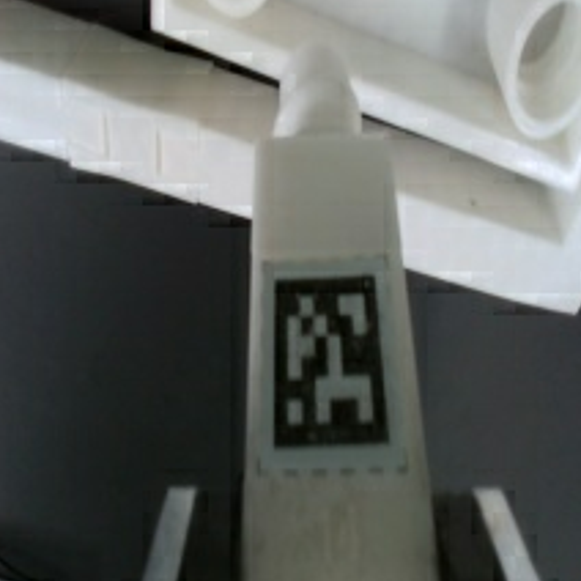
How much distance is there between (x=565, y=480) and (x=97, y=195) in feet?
0.996

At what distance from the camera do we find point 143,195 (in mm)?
218

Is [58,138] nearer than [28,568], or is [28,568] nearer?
[58,138]

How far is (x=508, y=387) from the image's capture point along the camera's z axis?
25.5 cm

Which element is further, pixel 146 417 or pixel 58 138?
pixel 146 417

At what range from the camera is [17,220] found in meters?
0.227

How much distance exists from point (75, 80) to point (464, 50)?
0.511 feet

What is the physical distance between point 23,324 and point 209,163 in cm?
15.1

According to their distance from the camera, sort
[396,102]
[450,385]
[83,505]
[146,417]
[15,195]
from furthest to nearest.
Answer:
[83,505]
[146,417]
[450,385]
[15,195]
[396,102]

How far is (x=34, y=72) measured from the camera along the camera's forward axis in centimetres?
16.6

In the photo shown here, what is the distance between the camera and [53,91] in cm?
16.8

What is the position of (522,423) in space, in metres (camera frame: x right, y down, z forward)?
(0.143, 0.046, 0.266)

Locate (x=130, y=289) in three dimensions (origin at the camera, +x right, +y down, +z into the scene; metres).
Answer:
(-0.088, 0.000, 0.242)

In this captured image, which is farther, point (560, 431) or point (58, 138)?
point (560, 431)

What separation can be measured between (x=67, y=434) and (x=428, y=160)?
0.249m

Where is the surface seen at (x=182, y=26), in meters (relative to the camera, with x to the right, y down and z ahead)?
(-0.039, -0.054, 0.158)

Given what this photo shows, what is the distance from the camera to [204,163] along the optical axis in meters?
0.175

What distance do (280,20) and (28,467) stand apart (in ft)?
0.857

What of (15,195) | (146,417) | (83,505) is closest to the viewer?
(15,195)

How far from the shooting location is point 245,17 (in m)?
0.160

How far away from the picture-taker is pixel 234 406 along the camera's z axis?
0.275 meters

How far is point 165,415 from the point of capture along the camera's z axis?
28.1cm

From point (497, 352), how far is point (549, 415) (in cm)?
5.0
